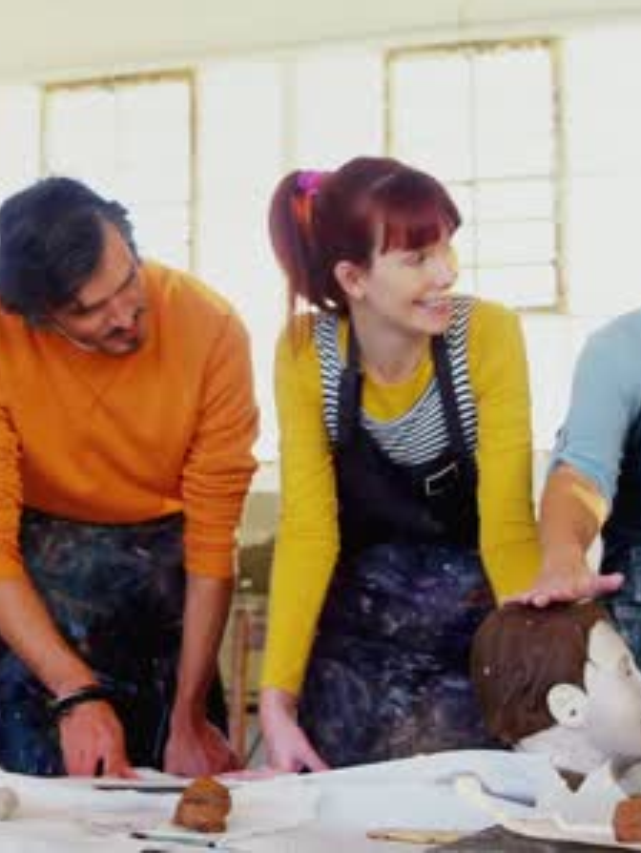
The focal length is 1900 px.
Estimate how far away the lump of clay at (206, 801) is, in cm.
141.5
